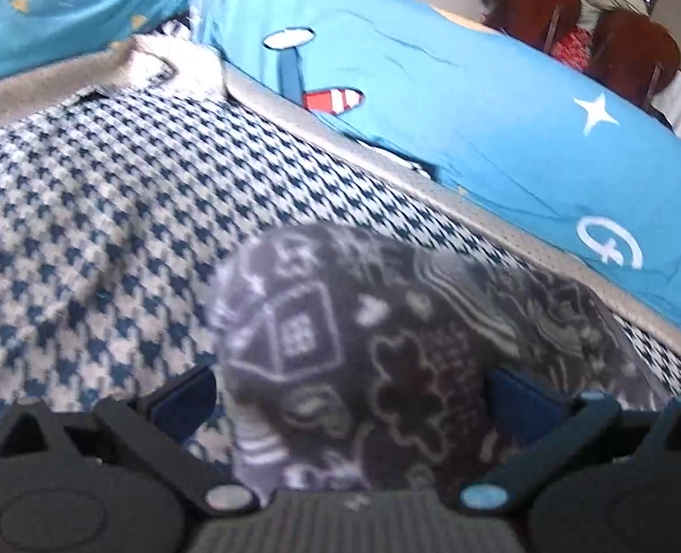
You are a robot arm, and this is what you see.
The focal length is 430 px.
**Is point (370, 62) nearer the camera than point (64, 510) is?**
no

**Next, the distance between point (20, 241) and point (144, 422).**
approx. 0.233 m

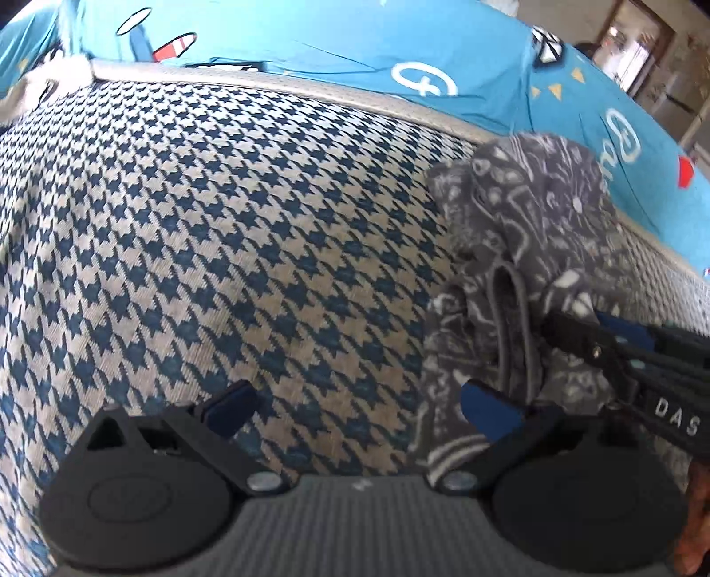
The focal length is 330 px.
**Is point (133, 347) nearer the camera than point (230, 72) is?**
yes

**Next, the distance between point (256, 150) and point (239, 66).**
approx. 0.191 m

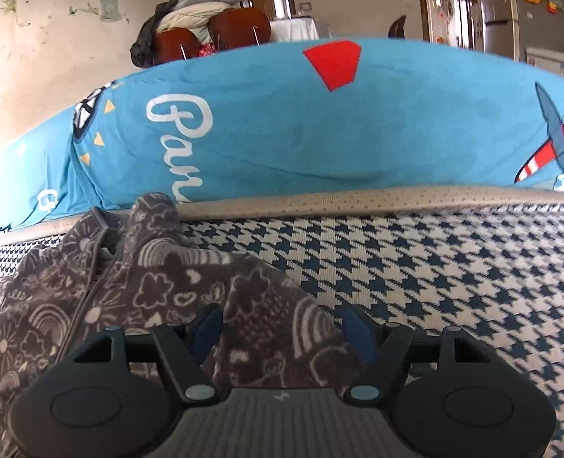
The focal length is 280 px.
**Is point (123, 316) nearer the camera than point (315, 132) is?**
yes

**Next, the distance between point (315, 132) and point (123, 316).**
approx. 0.246 m

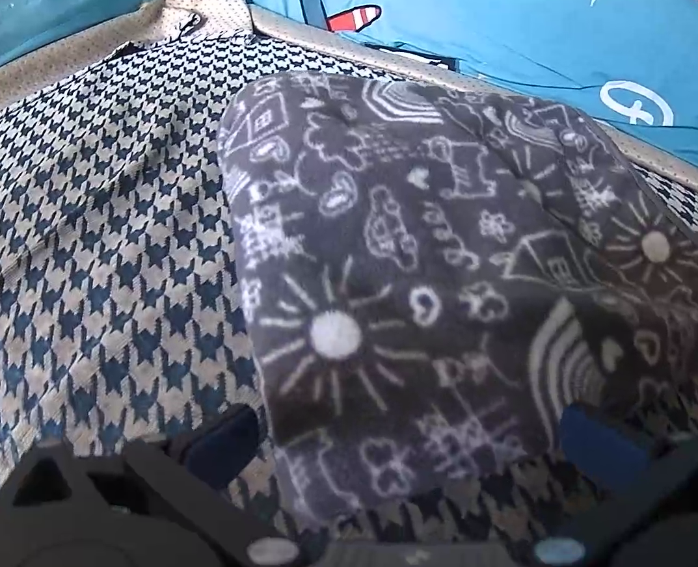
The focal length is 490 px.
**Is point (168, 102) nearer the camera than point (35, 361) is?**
no

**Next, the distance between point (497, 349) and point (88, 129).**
approx. 0.372 m

